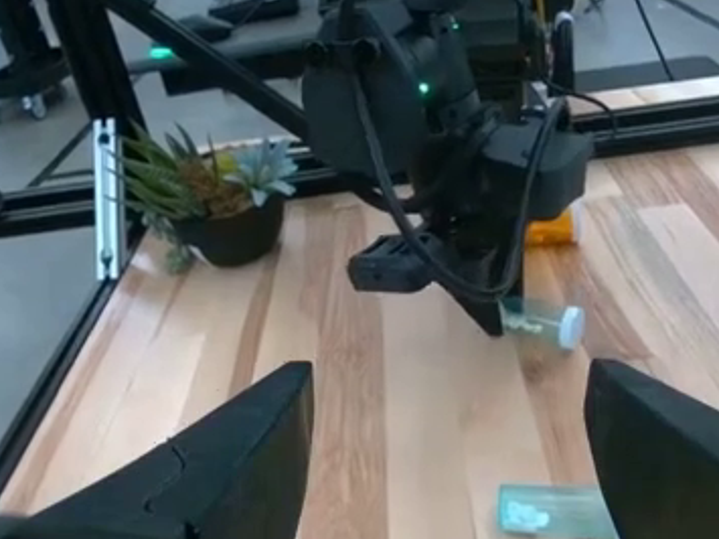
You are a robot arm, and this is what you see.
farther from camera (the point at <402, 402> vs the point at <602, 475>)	the point at <402, 402>
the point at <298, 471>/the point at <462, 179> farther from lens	the point at <462, 179>
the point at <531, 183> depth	35 cm
